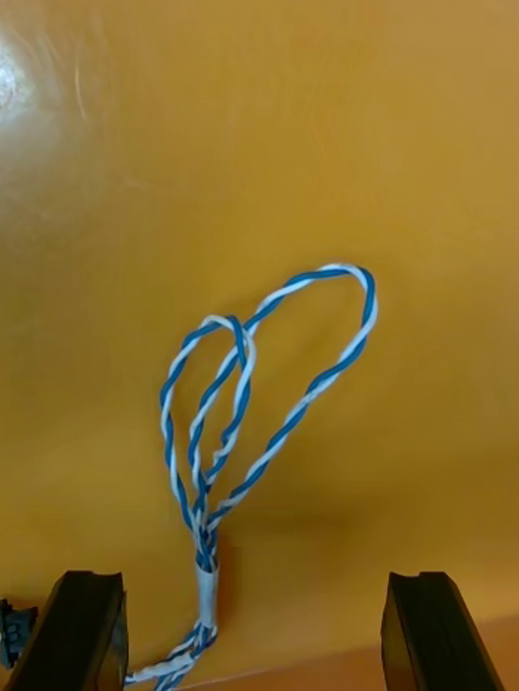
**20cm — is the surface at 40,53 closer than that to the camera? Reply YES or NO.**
YES

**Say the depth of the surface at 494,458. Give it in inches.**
~4.5in

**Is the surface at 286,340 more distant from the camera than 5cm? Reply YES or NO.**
YES

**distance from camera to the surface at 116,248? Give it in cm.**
~10.0cm

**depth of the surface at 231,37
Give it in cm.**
~8.1cm

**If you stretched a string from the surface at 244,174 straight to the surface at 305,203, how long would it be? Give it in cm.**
~1.1cm

